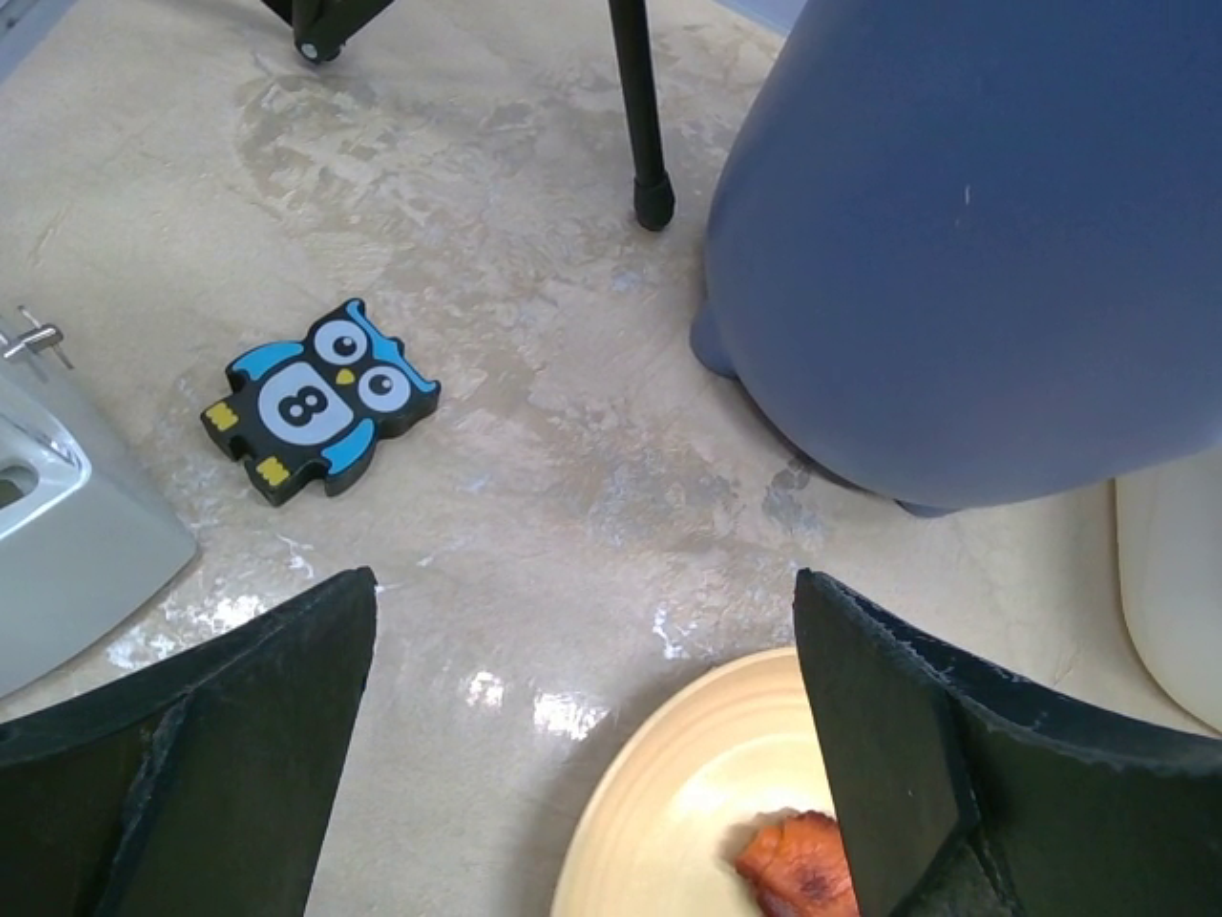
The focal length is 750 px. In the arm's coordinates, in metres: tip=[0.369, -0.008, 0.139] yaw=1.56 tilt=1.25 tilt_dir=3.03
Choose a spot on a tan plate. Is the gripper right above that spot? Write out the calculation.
Tan plate: pixel (728, 755)
Going straight down, the gripper lands at: (492, 667)
Gap right in the picture ≈ 0.084 m
Gap up in the picture ≈ -0.028 m
Picture right, in the arm's axes = (cos(yaw), sin(yaw)) = (cos(1.56), sin(1.56)) = (0.011, 1.000)
Picture up, in the arm's axes = (-sin(yaw), cos(yaw)) = (-1.000, 0.011)
Move = gap right × picture right + gap up × picture up = 0.084 × (0.011, 1.000) + (-0.028) × (-1.000, 0.011) = (0.029, 0.084) m
New position = tip + move = (0.369, -0.008) + (0.029, 0.084) = (0.398, 0.076) m
Length of the move = √(0.029² + 0.084²) = 0.089 m
Lined up (within 0.02 m)? 0.089 ≥ 0.02, so no
